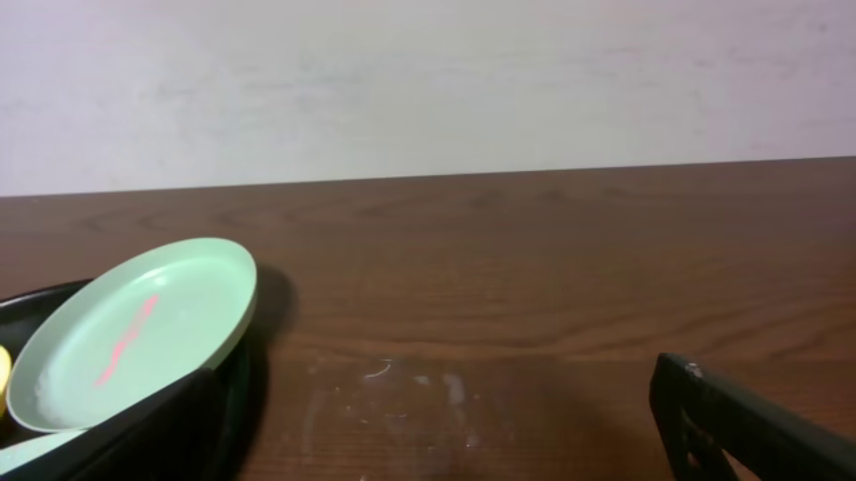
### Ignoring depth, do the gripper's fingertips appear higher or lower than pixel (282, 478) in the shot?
higher

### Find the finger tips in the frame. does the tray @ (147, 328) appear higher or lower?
higher

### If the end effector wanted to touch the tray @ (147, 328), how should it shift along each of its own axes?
left 0.231m, down 0.145m and forward 0.221m

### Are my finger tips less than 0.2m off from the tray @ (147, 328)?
no

